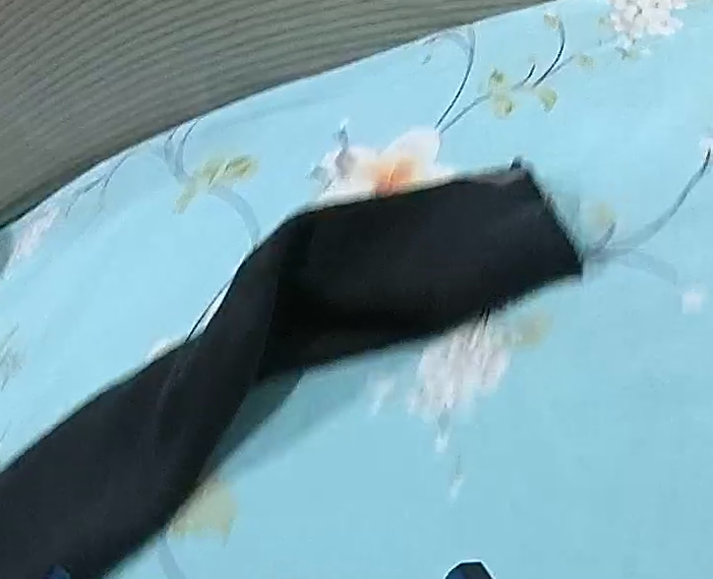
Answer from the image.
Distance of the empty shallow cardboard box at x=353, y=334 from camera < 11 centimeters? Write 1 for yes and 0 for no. No empty shallow cardboard box visible
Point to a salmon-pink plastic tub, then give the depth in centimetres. Not visible
